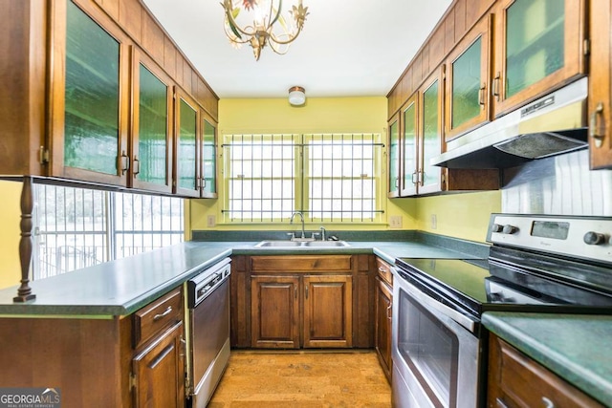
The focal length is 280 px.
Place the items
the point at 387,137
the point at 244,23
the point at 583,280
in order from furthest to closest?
the point at 387,137 > the point at 244,23 > the point at 583,280

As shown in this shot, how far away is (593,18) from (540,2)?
0.27m

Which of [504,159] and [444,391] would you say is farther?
[504,159]

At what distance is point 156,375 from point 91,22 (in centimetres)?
150

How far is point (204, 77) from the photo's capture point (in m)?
2.33

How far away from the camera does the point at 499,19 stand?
1.19 meters

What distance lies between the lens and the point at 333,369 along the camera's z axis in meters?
2.01

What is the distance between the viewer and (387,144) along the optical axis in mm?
2703

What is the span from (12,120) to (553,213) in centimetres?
212

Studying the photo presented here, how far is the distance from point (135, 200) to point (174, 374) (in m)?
2.48

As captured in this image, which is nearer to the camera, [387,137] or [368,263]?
[368,263]

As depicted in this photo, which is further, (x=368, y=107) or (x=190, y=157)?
(x=368, y=107)

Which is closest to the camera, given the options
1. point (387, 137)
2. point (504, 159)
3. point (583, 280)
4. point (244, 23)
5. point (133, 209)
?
point (583, 280)

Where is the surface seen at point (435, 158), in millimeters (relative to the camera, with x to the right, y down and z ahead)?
(658, -233, 1400)

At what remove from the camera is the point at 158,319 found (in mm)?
1157

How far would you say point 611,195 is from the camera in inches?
39.6

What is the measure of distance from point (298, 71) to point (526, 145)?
65.6 inches

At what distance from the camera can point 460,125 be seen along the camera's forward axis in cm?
146

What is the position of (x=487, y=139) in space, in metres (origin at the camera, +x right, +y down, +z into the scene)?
(0.69, -0.25, 1.05)

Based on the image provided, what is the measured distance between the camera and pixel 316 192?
2.80 metres

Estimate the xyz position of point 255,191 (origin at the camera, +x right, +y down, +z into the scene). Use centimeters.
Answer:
(-51, -13, 280)

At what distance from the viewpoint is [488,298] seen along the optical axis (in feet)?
2.88

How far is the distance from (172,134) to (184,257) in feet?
2.75
